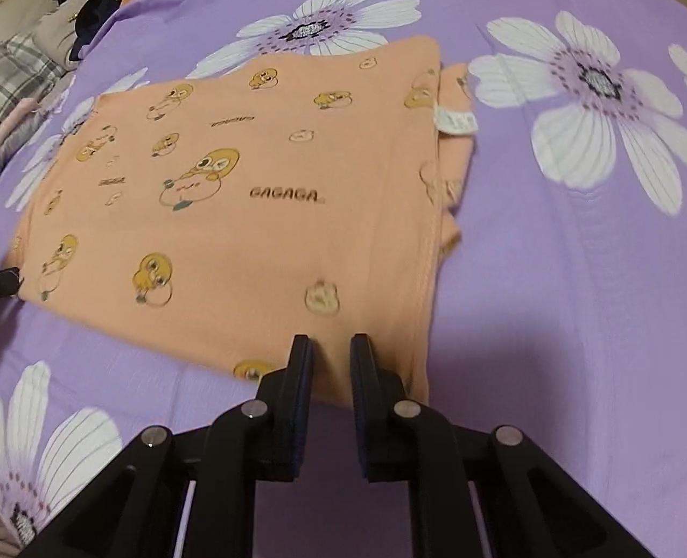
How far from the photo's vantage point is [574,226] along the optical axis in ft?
0.42

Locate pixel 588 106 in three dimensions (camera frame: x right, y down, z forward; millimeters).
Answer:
(173, -117, 160)

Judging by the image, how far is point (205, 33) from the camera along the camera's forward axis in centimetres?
34.0

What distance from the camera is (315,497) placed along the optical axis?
0.320 ft

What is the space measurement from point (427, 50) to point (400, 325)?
7.73 inches

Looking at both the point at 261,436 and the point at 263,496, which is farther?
the point at 263,496

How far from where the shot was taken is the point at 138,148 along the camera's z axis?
205 mm

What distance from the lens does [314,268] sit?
0.433 feet

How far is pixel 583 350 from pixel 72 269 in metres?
0.26

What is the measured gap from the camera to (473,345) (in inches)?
4.49

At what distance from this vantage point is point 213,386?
0.12m

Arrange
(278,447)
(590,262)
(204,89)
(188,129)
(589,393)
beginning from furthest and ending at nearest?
1. (204,89)
2. (188,129)
3. (590,262)
4. (589,393)
5. (278,447)

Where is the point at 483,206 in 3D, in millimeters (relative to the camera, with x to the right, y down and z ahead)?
(64, -32, 140)

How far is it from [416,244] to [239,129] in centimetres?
13.4

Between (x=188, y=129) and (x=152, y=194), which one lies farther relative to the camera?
(x=188, y=129)

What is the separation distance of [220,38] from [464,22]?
0.975 ft

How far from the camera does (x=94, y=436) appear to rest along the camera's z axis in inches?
4.50
